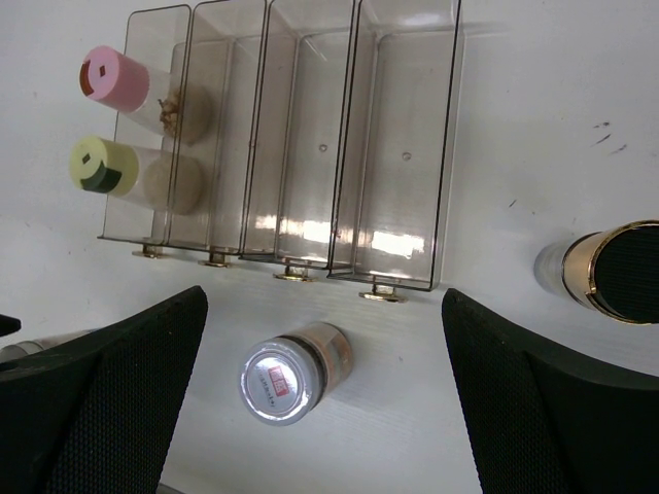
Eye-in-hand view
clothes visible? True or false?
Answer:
False.
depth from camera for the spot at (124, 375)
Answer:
About 9.3 cm.
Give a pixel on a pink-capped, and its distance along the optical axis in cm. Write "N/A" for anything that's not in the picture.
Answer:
(114, 79), 32.8 cm
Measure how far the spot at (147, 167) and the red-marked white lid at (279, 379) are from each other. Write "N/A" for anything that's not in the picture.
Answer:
About 22.4 cm.
